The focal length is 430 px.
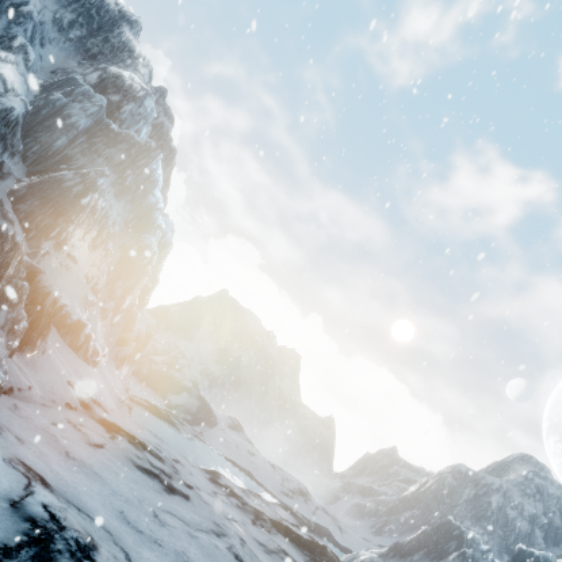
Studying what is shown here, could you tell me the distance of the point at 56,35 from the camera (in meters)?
31.7

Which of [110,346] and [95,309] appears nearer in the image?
[95,309]

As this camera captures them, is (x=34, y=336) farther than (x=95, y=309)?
No

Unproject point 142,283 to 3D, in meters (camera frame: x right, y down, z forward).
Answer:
(-9.55, 0.41, 29.91)

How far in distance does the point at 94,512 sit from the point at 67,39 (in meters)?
33.7

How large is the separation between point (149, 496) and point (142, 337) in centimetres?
1898

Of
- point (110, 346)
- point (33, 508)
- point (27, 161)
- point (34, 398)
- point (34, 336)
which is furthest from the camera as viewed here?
point (110, 346)

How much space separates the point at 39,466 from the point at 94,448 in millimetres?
4083

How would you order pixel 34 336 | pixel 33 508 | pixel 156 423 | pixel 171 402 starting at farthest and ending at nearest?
pixel 171 402, pixel 156 423, pixel 34 336, pixel 33 508

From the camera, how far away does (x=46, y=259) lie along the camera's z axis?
22.2 meters

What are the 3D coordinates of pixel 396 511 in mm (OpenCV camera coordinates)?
(20051, 40460, 71367)

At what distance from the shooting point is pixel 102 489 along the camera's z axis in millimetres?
10560

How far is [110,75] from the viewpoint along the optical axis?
105ft

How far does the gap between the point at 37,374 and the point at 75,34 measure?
28044 mm

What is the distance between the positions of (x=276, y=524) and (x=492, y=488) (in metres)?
67.5

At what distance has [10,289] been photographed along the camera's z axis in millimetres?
13495

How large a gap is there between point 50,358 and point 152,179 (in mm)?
16302

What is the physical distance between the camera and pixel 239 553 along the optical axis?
41.9 feet

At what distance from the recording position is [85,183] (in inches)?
934

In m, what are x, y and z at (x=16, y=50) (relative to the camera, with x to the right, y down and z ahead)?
(-14.51, -12.34, 25.31)

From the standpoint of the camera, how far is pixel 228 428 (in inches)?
2254

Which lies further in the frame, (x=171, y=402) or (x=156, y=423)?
(x=171, y=402)

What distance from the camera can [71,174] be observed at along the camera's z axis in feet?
77.7
